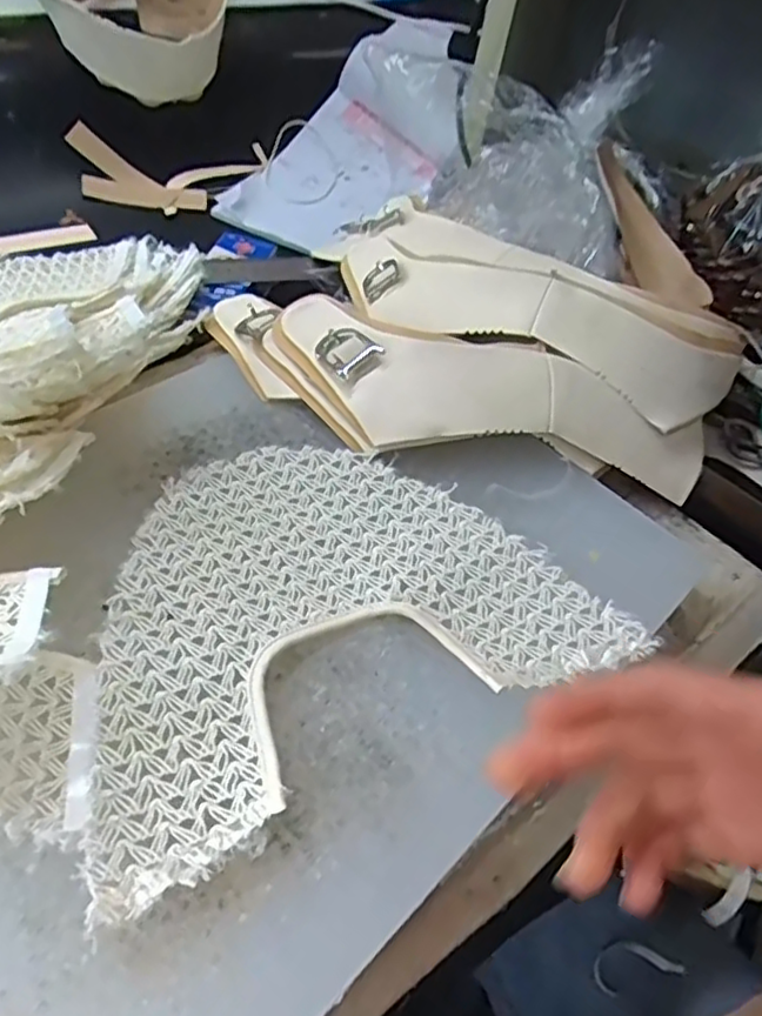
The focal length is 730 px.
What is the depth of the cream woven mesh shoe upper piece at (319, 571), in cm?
29.5
